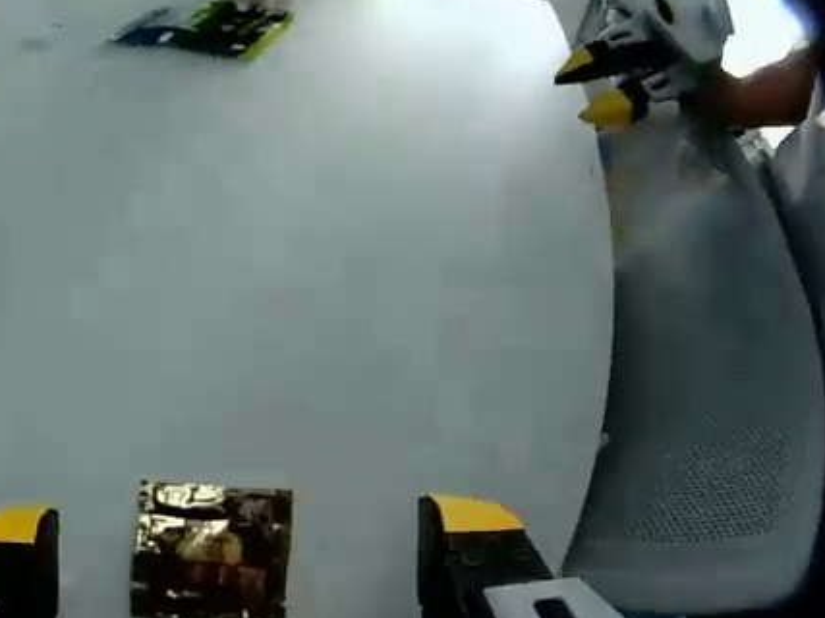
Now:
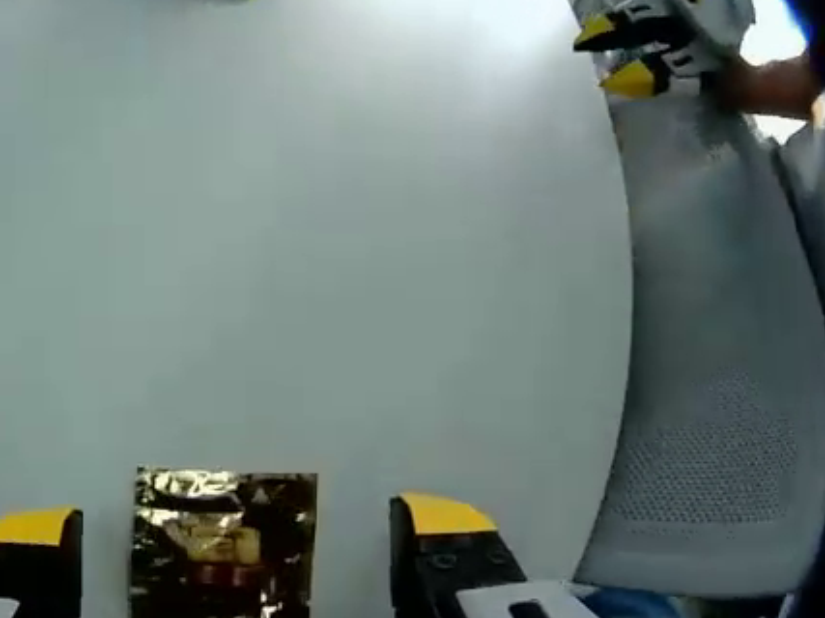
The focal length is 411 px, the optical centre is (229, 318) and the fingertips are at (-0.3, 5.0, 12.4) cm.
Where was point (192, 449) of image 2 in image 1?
[190, 459]
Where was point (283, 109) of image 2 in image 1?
[280, 166]
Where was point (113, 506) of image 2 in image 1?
[117, 513]
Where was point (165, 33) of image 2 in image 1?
[173, 95]
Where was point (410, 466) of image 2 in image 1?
[394, 481]
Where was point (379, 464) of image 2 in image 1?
[365, 480]
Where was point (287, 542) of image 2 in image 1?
[264, 548]
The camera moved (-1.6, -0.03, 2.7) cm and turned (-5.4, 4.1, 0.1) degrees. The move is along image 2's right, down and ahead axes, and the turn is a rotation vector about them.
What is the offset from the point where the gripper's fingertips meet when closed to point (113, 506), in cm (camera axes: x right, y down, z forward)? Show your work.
In image 1: (117, 513)
Lens distortion: too large to triangulate
Estimated depth ≈ 13.3 cm
Right of the camera ≈ -4.2 cm
Down from the camera ≈ 6.8 cm
From the fingertips = (right, down, depth) − fingertips = (-4.2, 6.8, 13.3) − (-0.3, 5.0, 12.4) = (-3.9, 1.8, 0.9) cm
If I closed now, would that point be between the fingertips? maybe
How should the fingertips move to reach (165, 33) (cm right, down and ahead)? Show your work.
In image 1: (173, 95)
Lens distortion: too large to triangulate
Estimated depth ≈ 21.9 cm
Right of the camera ≈ -4.2 cm
Down from the camera ≈ -18.6 cm
From the fingertips = (right, down, depth) − fingertips = (-4.2, -18.6, 21.9) − (-0.3, 5.0, 12.4) = (-3.9, -23.6, 9.5) cm
If I closed now, would that point be between the fingertips? no
